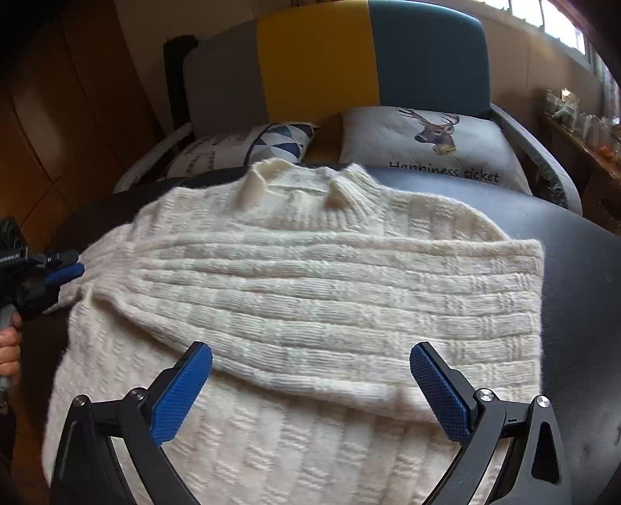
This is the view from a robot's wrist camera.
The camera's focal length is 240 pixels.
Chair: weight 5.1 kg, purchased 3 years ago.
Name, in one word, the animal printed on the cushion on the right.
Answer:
Deer
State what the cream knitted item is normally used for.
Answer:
It is worn on the upper body to keep warm.
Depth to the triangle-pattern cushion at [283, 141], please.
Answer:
23.7 inches
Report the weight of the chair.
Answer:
The chair weighs 5.1 kg.
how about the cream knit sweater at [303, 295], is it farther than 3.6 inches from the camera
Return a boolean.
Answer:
true
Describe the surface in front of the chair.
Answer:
A dark, smooth tabletop
